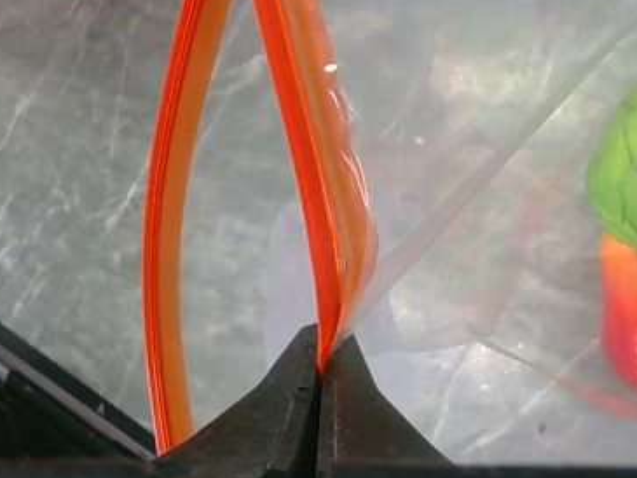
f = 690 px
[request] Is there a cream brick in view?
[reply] No
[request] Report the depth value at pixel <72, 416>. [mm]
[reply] 518 mm
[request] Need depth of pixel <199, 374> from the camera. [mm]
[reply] 458 mm
